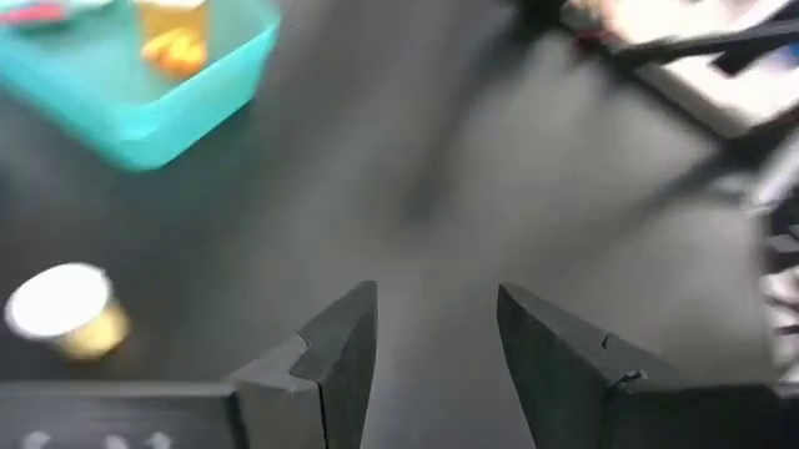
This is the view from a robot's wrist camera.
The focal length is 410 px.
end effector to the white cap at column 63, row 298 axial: 2.2 in
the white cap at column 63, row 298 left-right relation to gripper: Left
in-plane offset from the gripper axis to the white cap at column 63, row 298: Left 6.2 in / down 1.3 in
